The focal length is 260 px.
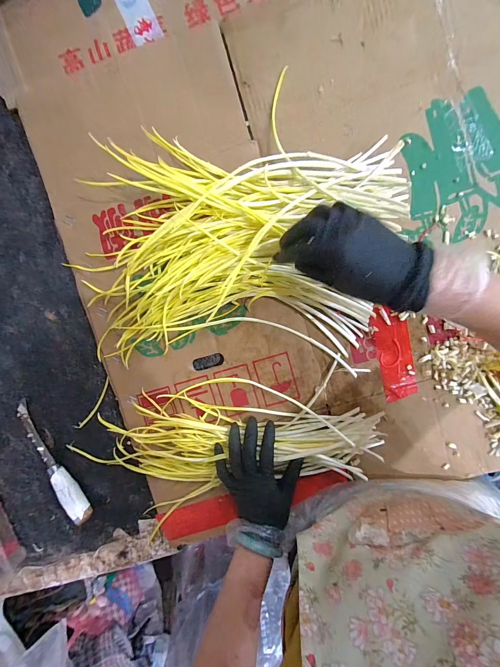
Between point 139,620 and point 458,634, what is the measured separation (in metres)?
1.118

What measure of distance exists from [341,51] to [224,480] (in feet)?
1.902

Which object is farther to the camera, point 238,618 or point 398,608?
point 238,618

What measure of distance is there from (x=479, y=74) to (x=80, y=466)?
0.773 m

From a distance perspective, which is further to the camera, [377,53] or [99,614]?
[99,614]

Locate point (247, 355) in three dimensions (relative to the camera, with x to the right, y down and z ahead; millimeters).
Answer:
(-4, 31, 376)

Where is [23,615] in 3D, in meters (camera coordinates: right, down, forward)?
(-0.609, 0.760, 0.707)

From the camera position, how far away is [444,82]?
1.065 feet

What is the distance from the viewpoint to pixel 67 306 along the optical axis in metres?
0.390

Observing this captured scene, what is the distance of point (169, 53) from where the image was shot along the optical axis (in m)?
0.340

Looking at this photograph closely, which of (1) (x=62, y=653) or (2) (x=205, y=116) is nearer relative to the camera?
(2) (x=205, y=116)

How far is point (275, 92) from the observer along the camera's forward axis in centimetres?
32.9

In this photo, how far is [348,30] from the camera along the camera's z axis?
12.76 inches

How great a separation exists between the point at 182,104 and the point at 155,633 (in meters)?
1.383

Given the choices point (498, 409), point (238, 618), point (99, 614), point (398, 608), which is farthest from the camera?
point (99, 614)

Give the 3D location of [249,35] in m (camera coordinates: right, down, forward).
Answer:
(0.000, -0.368, 0.324)

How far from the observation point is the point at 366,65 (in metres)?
0.329

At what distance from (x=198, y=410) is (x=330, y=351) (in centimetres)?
20.9

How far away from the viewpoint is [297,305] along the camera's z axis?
0.354 meters

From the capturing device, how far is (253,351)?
375 millimetres

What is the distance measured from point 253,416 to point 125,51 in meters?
0.519

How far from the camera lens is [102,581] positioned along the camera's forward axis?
75.5cm

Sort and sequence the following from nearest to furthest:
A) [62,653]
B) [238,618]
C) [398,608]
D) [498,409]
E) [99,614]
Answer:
[398,608] < [238,618] < [498,409] < [62,653] < [99,614]
